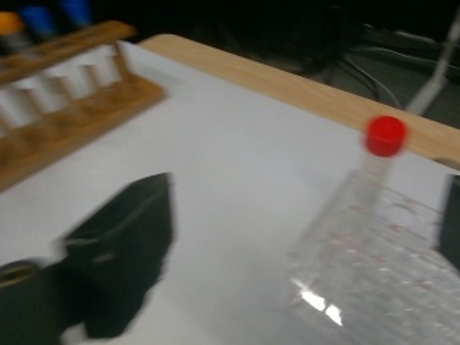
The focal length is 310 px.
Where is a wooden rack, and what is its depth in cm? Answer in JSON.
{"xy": [6, 158], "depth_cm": 30.9}
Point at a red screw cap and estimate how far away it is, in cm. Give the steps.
Position in the image: (385, 131)
Opposite edges: (380, 156), (389, 117)
Size in pixels = sqrt((389 - 380)**2 + (156 - 117)**2) = 40 px
Physical size ~ 2.0 cm
Depth = focal length * physical size / size in pixels = 310 * 2.0 / 40 = 15.5 cm
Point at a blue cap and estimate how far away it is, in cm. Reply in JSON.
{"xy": [78, 15], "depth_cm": 31.9}
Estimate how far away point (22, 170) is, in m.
0.30
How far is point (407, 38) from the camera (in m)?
1.90
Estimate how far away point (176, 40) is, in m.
0.58
